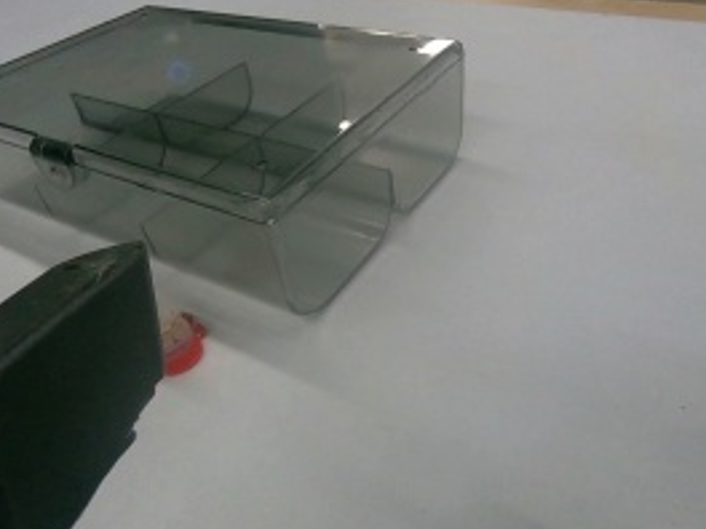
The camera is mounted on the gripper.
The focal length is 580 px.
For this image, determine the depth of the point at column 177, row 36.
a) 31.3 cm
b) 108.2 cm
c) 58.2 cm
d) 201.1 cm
a) 31.3 cm
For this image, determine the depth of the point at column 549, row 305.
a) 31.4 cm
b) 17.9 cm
b) 17.9 cm
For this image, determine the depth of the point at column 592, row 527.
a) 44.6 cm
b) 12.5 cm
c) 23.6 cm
b) 12.5 cm
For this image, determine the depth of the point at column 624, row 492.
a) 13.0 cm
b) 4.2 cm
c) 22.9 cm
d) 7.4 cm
a) 13.0 cm
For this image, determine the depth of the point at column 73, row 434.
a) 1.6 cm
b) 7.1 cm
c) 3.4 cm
b) 7.1 cm
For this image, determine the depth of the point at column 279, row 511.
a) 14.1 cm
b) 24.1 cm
a) 14.1 cm
